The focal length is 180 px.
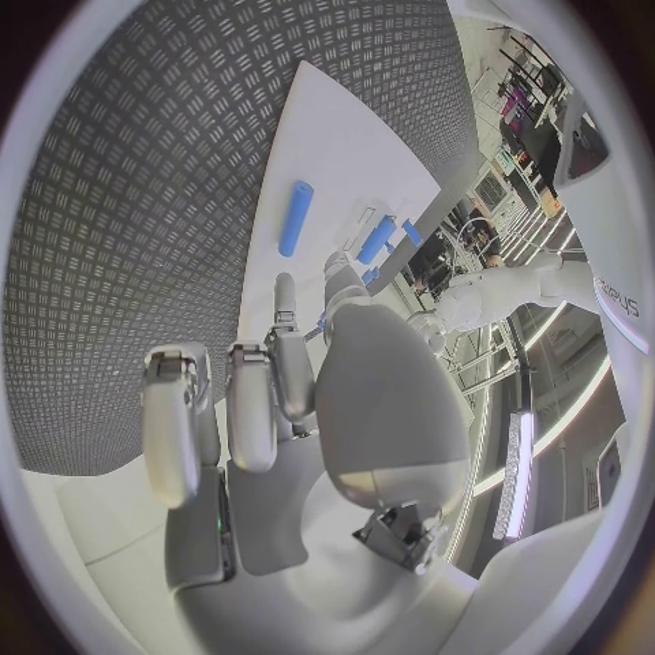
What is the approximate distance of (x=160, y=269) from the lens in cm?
9.0

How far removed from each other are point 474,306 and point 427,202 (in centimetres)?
22.3

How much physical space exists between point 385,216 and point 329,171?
102mm

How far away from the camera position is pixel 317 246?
19.3cm

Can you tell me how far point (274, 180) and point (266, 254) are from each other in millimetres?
59

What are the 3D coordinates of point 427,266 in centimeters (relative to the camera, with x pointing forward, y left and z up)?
(165.7, -109.4, 49.6)

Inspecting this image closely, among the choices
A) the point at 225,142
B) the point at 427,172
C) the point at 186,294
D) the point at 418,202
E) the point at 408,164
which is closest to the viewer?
the point at 225,142

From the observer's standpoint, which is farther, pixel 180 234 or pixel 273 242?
pixel 273 242

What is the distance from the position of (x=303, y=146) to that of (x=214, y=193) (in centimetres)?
5.9

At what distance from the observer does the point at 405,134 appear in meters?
0.134

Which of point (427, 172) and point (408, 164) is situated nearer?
point (408, 164)

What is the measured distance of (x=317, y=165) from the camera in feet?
0.368

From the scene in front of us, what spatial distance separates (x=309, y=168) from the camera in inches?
4.33

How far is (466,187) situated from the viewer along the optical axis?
0.420 meters

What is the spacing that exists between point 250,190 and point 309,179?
4.4cm

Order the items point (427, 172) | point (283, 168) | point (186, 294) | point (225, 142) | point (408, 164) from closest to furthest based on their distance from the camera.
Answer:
point (225, 142) → point (283, 168) → point (186, 294) → point (408, 164) → point (427, 172)

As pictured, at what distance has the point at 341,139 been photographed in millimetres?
105

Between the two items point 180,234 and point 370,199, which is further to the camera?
point 370,199

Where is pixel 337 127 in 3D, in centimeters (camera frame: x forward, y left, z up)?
(9.5, -1.1, 10.8)

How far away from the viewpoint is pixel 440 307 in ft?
1.281

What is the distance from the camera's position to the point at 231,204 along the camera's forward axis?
9.8 cm

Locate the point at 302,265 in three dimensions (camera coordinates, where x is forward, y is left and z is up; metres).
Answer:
(0.206, 0.022, 0.057)

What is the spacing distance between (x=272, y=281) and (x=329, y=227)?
76 millimetres
